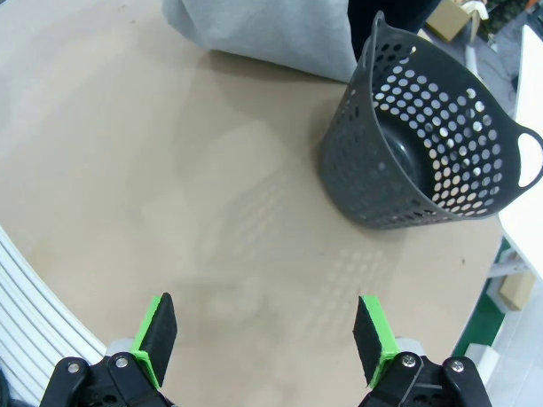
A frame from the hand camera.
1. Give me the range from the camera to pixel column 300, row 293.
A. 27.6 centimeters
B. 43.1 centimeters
B
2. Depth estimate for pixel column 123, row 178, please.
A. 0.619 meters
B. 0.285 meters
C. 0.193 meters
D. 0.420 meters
D
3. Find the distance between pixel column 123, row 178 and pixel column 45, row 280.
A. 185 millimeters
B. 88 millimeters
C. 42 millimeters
A
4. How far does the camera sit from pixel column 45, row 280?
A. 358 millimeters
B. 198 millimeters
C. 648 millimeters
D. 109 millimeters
A
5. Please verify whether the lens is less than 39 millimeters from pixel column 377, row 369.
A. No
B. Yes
A
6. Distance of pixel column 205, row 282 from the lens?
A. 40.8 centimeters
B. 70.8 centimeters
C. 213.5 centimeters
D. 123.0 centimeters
A
